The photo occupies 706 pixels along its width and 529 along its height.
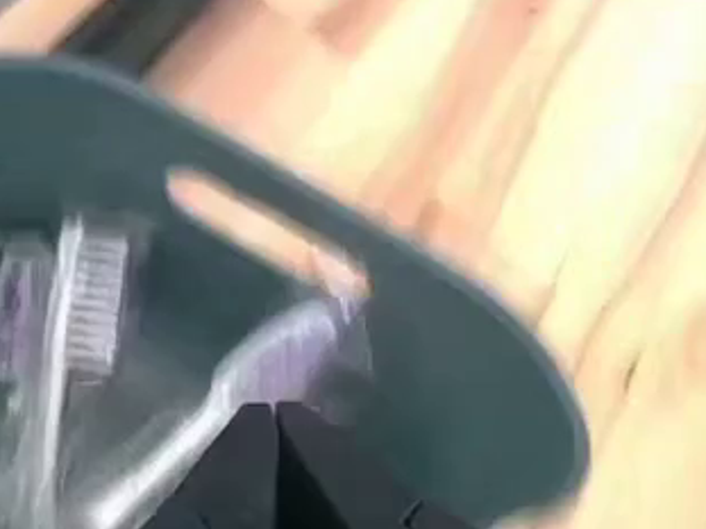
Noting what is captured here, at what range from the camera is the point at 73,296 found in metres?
0.143

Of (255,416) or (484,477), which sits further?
(484,477)

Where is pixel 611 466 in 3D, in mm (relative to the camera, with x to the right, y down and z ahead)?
(77, 62, 239)

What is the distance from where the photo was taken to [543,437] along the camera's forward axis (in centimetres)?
14.9

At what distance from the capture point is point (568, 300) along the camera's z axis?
0.254m

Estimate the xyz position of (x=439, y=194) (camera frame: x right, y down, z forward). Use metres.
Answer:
(0.026, -0.022, 0.248)

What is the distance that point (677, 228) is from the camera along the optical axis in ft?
0.930

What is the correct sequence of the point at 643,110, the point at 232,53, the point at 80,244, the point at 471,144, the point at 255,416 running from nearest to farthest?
the point at 255,416
the point at 80,244
the point at 232,53
the point at 471,144
the point at 643,110

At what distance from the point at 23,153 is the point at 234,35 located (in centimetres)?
11.9

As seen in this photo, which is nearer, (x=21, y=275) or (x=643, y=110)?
(x=21, y=275)

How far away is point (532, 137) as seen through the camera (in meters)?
0.272

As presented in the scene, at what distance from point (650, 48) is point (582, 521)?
18.4 centimetres

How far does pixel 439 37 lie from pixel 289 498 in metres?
0.217

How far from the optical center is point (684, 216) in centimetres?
28.7

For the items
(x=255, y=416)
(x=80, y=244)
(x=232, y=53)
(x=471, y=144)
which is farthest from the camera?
(x=471, y=144)

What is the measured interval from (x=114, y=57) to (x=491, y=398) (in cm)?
13.7

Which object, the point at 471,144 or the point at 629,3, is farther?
the point at 629,3

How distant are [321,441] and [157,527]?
0.096 ft

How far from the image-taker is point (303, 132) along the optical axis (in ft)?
0.770

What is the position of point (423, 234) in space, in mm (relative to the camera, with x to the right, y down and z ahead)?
(21, -9, 240)

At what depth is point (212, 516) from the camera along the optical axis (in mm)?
67

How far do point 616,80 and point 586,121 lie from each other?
1.00 inches

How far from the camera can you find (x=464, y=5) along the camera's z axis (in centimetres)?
28.1
